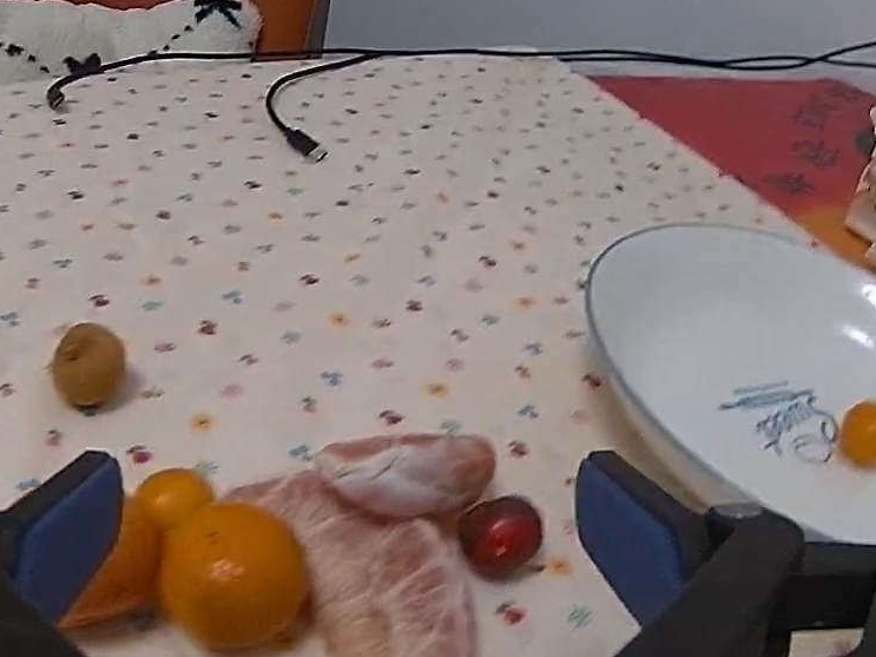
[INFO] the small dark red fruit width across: 2.4 centimeters
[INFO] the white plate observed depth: 36.6 centimeters
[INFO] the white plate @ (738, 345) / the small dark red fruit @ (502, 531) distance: 18.3 centimeters
